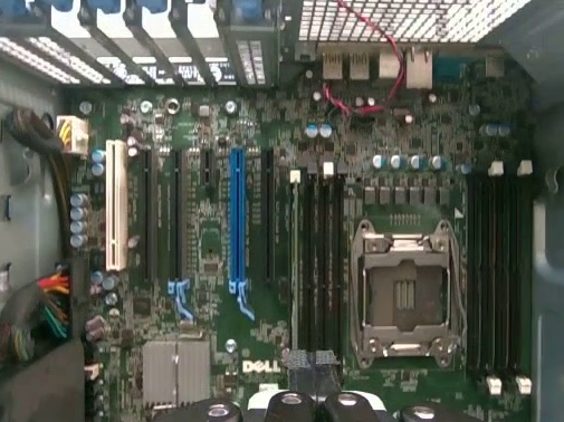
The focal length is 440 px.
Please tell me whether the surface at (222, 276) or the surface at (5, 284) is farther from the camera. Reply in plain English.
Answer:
The surface at (222, 276) is farther.
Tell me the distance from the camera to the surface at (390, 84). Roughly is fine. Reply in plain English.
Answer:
Somewhere near 11 inches.
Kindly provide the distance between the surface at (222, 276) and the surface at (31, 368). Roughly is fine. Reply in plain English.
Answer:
I get 5 inches.
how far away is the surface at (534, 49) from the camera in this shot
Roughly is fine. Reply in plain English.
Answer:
I'd estimate 9 inches.
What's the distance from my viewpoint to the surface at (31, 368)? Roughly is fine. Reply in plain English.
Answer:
The surface at (31, 368) sits about 9 inches away.
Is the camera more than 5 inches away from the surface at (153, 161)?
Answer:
Yep.
